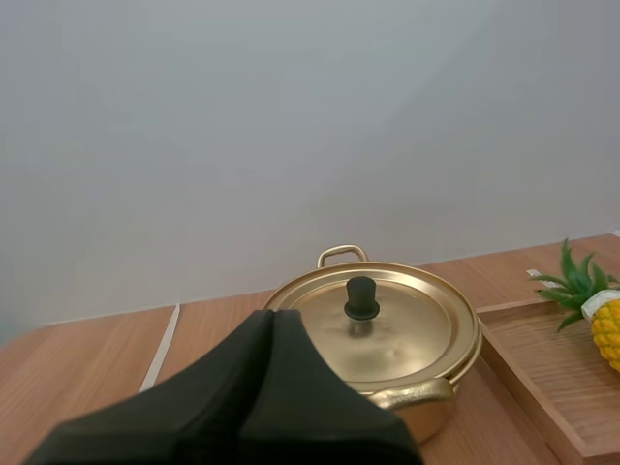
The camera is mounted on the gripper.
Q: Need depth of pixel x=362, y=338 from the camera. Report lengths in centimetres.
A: 27.3
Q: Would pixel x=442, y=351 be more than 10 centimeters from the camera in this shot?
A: yes
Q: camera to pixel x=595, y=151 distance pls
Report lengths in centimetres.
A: 48.8
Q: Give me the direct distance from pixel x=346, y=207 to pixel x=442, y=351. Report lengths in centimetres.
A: 25.6
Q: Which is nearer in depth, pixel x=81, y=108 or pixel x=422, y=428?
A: pixel x=422, y=428
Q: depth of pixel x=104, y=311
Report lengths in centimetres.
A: 50.7
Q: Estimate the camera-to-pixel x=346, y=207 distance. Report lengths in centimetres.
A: 48.3
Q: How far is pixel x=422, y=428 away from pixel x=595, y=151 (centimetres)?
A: 44.4
